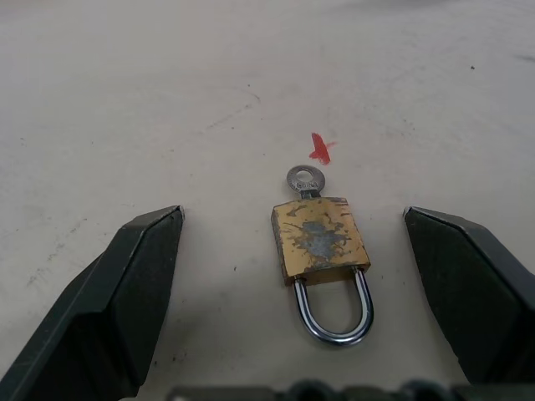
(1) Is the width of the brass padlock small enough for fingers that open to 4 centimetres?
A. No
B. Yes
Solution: B.
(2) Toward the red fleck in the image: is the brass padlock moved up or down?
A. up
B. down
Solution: A.
